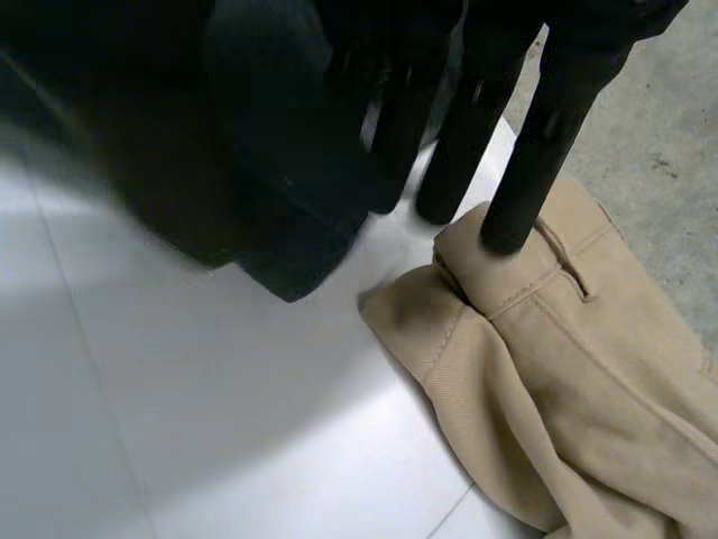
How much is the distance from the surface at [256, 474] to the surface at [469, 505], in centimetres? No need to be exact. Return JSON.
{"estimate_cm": 8}
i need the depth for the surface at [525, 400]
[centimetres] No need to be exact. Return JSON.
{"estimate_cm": 15}
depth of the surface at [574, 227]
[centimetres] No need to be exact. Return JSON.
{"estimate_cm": 20}
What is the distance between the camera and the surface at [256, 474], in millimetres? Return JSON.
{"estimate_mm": 111}
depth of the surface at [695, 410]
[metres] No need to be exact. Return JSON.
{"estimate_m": 0.14}
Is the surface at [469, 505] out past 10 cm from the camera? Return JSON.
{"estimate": true}
